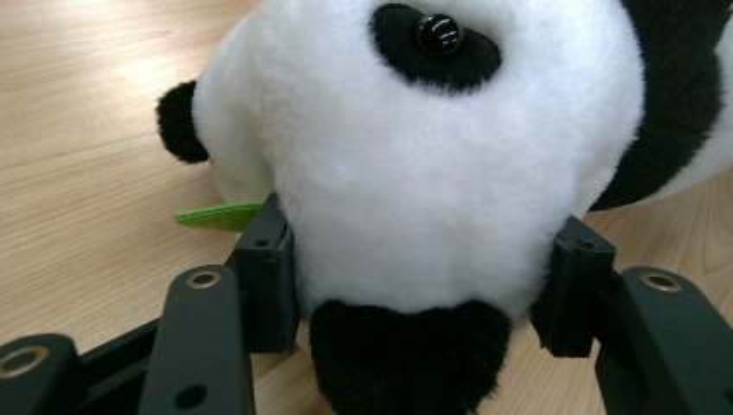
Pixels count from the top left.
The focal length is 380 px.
distance from camera to the panda at column 415, row 156: 8.3 centimetres.
estimated depth of the spot at column 467, row 305: 8.0 centimetres.
straight-line distance the spot at column 327, row 377 to the panda at column 415, row 156: 5.0 centimetres.
